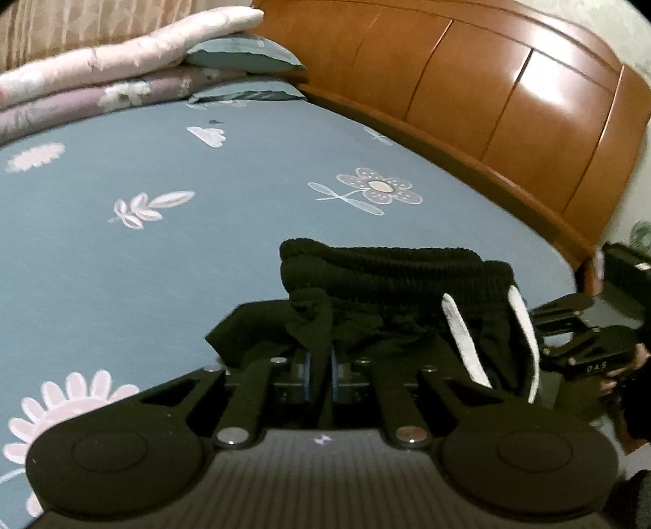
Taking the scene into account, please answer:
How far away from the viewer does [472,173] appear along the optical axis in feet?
2.191

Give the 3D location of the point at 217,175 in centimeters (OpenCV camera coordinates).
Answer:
(-15.8, -15.0, 42.2)

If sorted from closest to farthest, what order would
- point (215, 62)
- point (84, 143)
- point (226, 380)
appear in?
point (226, 380), point (84, 143), point (215, 62)

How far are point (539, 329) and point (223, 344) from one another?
28.0 centimetres

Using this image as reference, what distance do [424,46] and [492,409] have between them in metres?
0.936

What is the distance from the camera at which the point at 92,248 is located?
0.845 ft

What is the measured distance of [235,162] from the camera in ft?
1.538

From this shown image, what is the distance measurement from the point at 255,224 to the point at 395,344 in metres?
0.259

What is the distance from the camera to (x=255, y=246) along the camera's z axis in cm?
32.5

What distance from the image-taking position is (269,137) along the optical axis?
0.591 m

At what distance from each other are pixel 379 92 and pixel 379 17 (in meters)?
0.294

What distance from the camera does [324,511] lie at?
0.130 ft

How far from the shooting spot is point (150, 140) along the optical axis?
1.572 ft

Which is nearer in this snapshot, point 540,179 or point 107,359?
point 107,359

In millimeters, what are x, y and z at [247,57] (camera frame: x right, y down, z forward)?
(-233, -679, 752)

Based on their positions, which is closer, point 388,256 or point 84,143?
point 388,256

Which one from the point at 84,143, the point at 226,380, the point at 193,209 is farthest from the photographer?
the point at 84,143

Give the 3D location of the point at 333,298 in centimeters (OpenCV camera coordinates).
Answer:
(0.6, 1.2, 14.9)

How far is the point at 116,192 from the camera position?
336mm

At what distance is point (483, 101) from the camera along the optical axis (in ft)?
1.960

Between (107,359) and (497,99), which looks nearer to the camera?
(107,359)

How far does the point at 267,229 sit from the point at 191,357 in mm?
186

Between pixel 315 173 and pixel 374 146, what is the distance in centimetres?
29.8
